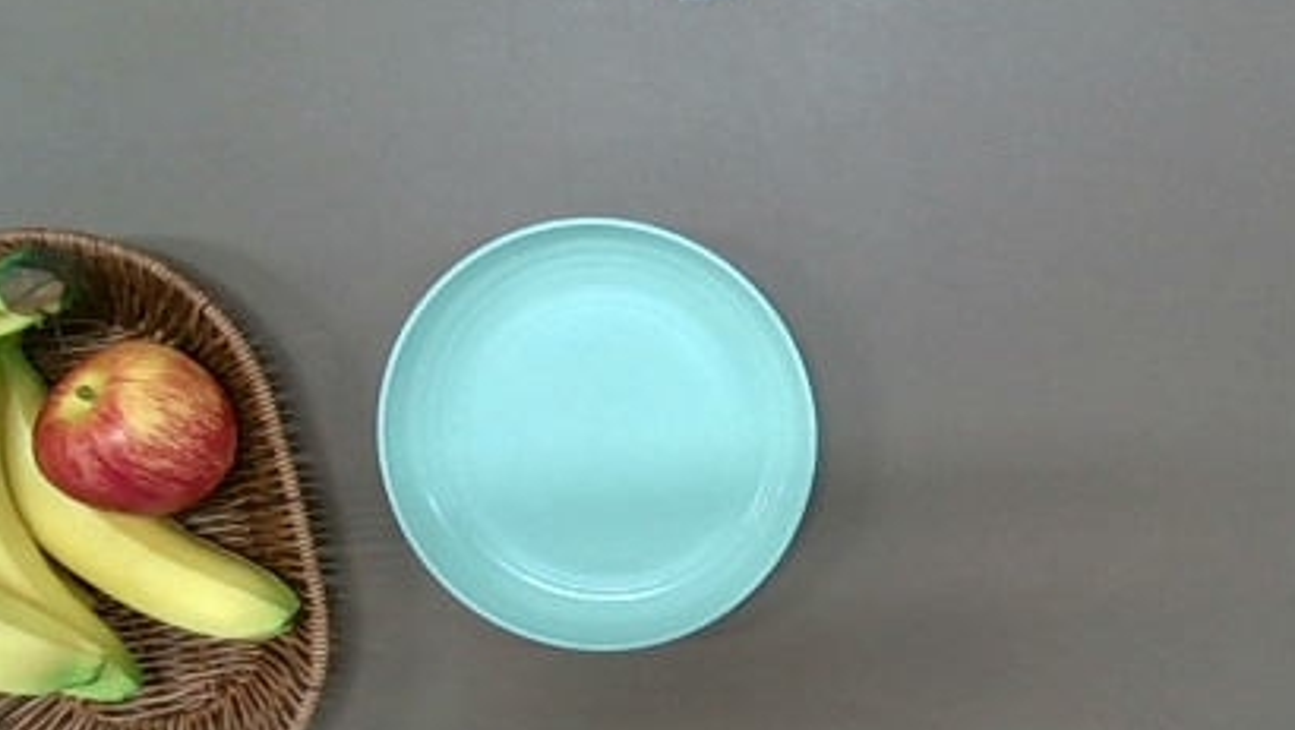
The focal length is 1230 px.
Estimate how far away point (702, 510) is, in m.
0.576
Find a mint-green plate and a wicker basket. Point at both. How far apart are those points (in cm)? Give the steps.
Mint-green plate: at (598, 418), depth ≈ 57.1 cm
Wicker basket: at (219, 712), depth ≈ 59.2 cm
Difference across the image ≈ 23.6 cm
Depth difference = 59.2 - 57.1 = 2.1 cm
Straight-line distance = √(difference across the image² + depth difference²) = √(23.6² + 2.1²) = 23.7 cm
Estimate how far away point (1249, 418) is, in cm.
57.3
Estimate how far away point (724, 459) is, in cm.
57.2
